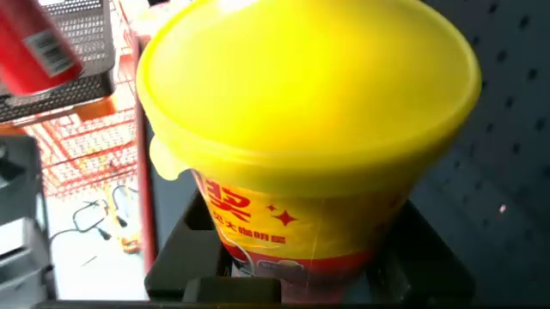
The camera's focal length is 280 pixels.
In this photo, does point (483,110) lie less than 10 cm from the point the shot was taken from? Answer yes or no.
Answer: No.
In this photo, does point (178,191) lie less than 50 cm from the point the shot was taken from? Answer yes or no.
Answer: Yes.
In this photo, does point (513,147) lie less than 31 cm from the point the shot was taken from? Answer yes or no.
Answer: Yes.
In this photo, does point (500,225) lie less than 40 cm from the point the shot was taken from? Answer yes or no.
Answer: Yes.
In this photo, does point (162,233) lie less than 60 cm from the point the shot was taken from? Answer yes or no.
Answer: Yes.
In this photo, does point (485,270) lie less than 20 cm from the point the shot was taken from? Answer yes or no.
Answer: No.
